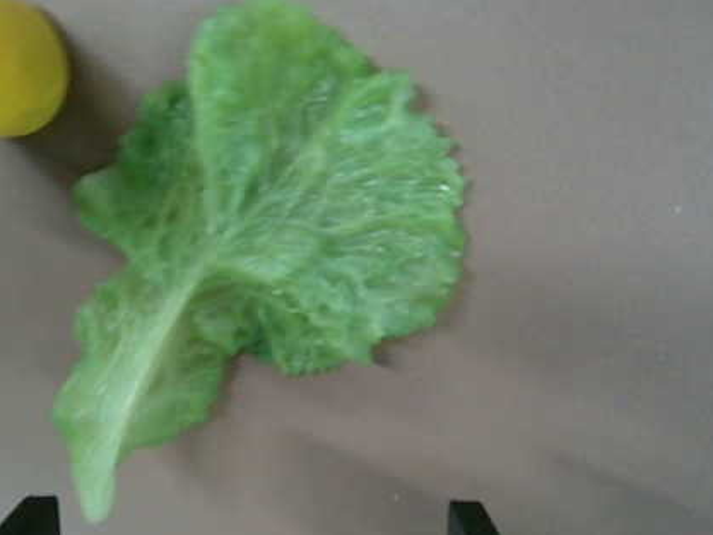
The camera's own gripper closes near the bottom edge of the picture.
(1) Determine whether the gripper is lined up with the lettuce leaf to a tolerance of 2.7 centimeters. Answer yes or no.
Solution: no
(2) Would the lettuce leaf remain out ahead of the end effector after it moves 2 centimeters forward? Answer yes or no.
Solution: yes
